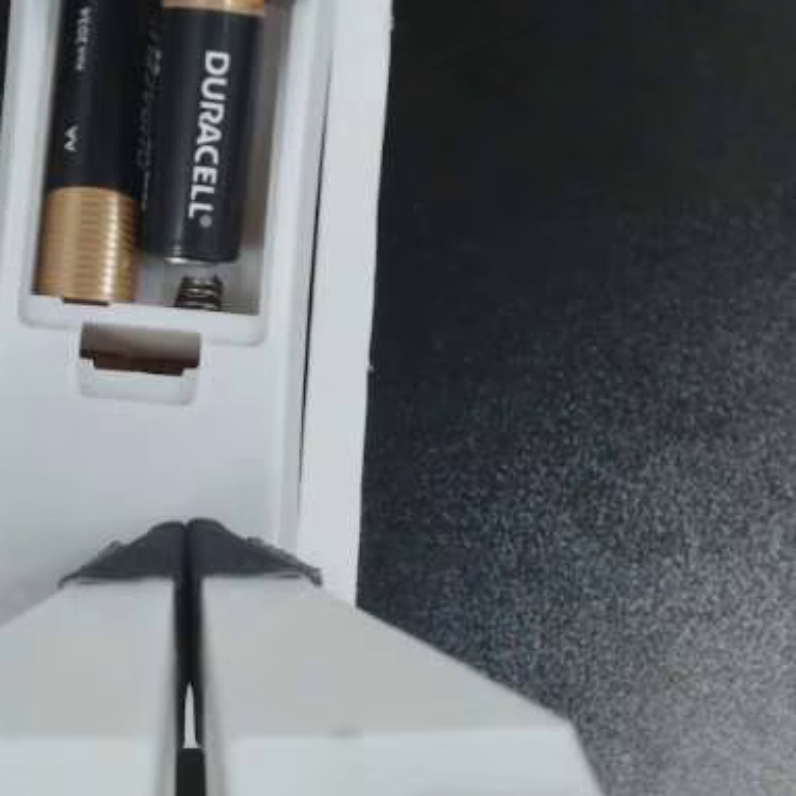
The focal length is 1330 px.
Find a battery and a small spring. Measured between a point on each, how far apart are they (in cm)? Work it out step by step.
Battery: pixel (208, 36), depth ≈ 17.5 cm
Small spring: pixel (198, 292), depth ≈ 18.3 cm
Difference in the image plane ≈ 3.3 cm
Depth difference = 18.3 - 17.5 = 0.8 cm
Straight-line distance = √(difference in the image plane² + depth difference²) = √(3.3² + 0.8²) = 3.4 cm
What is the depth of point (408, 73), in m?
0.208
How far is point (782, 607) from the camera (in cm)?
20.2
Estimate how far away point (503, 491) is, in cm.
20.2
